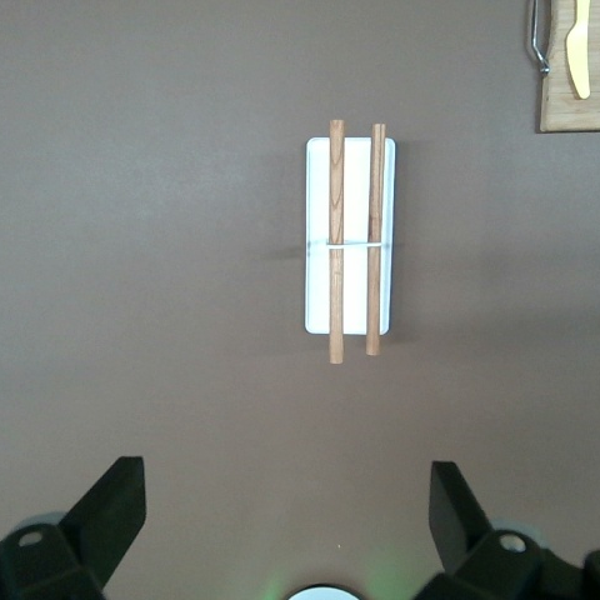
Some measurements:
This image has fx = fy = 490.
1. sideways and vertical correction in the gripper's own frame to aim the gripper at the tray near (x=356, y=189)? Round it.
Shift 5 centimetres right and 16 centimetres up.
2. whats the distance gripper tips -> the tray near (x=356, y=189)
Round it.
About 43 centimetres from the tray near (x=356, y=189).
